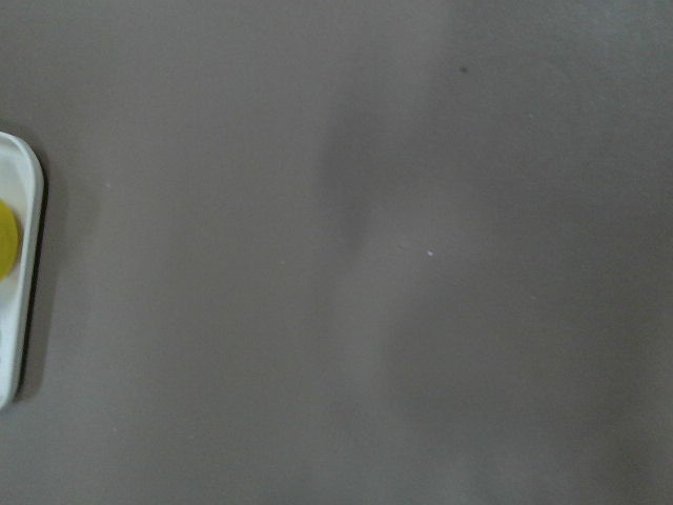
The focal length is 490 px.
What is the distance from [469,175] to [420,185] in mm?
26

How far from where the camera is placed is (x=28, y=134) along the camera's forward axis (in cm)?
35.5

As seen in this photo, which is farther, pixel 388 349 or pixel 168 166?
pixel 168 166

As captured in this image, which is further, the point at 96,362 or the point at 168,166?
the point at 96,362

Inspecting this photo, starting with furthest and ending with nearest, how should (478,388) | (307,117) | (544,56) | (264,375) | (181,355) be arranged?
(181,355) → (264,375) → (307,117) → (478,388) → (544,56)

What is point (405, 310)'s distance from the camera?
26.5 cm

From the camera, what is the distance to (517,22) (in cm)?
23.2

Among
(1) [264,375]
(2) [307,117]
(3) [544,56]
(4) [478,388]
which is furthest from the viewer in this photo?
(1) [264,375]

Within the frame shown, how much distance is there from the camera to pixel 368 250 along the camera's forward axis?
0.885 ft

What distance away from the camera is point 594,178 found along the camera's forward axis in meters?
0.227

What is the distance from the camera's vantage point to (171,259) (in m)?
0.319

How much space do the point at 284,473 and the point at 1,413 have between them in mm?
256

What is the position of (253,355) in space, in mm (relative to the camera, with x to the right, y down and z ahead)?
(-52, 65, 303)

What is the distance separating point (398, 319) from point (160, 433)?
0.192 meters

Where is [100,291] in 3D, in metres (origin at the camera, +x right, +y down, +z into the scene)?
(-0.168, 0.029, 0.344)

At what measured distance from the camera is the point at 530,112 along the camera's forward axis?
234mm

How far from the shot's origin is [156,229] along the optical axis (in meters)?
0.321

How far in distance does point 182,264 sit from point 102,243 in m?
0.068

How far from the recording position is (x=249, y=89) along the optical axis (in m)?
0.287

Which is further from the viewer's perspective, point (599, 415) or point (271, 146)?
point (271, 146)

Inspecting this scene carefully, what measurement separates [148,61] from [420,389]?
0.857 feet

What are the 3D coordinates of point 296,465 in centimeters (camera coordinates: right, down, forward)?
(-2.6, 13.2, 30.0)

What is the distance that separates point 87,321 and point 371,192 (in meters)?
0.231
